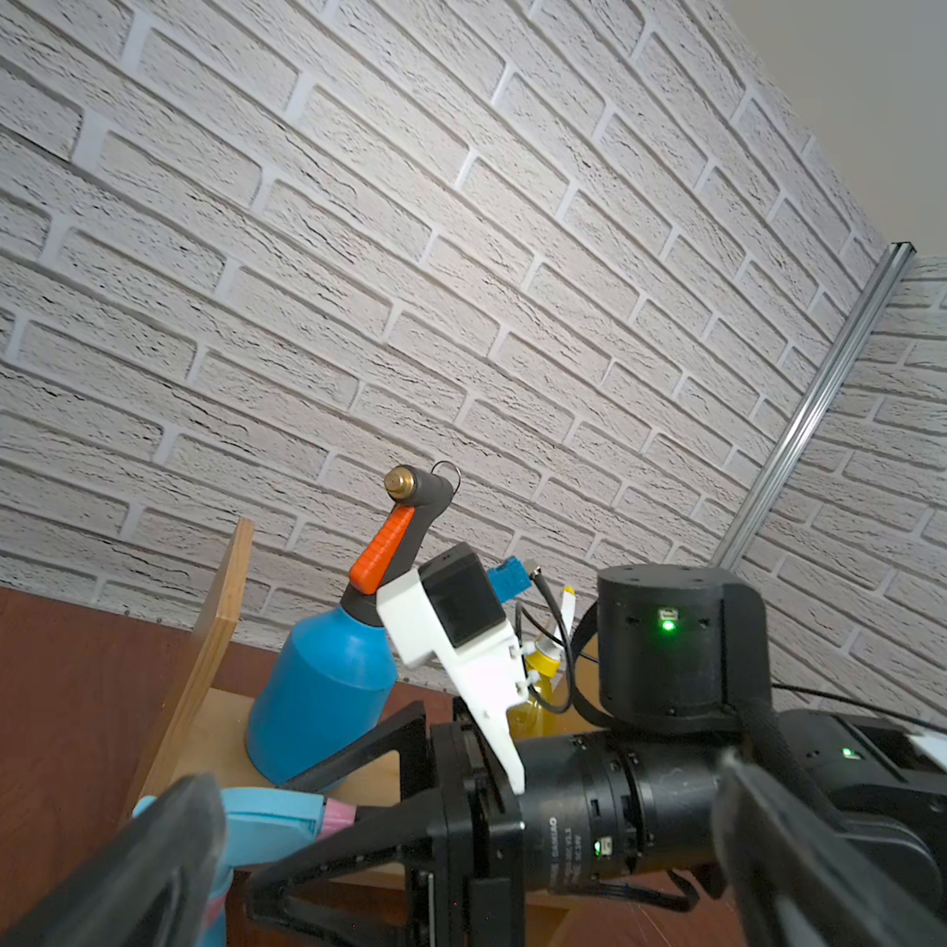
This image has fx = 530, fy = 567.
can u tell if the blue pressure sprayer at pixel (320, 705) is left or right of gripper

Left, no doubt.

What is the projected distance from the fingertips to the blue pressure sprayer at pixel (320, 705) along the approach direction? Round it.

It's 21cm.

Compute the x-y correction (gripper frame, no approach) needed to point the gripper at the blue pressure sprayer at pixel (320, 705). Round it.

Go 11cm to the left and 21cm down.

